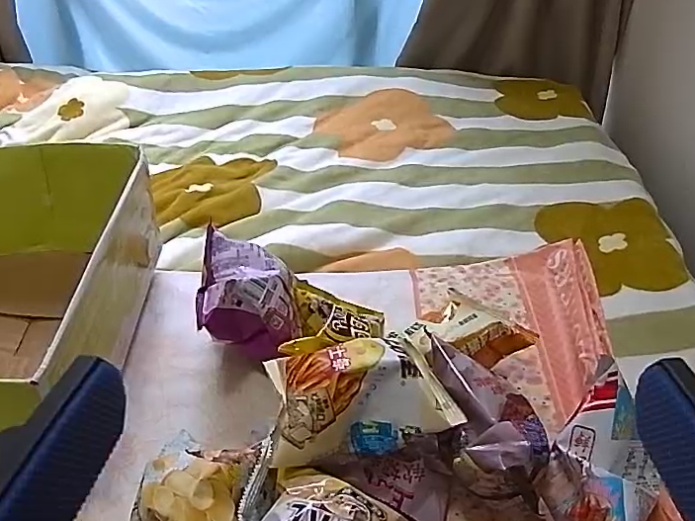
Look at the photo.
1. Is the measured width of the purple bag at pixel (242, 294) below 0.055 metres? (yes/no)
no
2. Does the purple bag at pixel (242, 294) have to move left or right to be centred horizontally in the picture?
right
